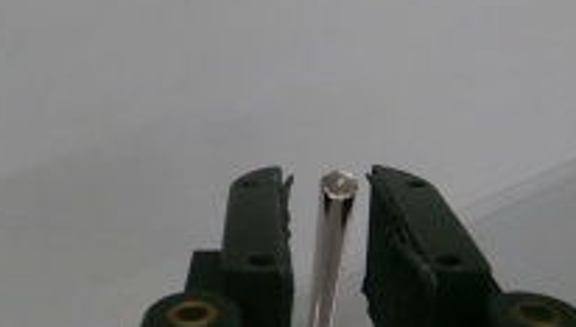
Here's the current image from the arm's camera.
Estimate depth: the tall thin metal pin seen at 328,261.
4.5in.
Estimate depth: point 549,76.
8.0in.
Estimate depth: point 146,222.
6.4in.
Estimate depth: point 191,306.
2.9in.
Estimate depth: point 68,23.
7.3in.
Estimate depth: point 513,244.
6.9in.
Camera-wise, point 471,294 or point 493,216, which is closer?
Point 471,294.
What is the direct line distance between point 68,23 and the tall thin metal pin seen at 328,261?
4.8in.
